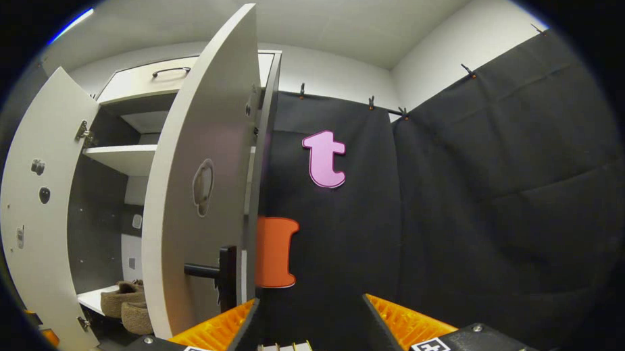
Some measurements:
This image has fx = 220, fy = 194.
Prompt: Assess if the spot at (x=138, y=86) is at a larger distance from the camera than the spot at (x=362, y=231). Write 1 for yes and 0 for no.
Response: 0

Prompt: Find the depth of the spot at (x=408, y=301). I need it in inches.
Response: Looks like 26.2 inches.

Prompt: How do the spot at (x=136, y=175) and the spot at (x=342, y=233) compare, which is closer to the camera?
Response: Looks like the spot at (x=136, y=175).

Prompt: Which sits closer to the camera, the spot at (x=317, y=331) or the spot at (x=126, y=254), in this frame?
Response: The spot at (x=126, y=254) is closer to the camera.

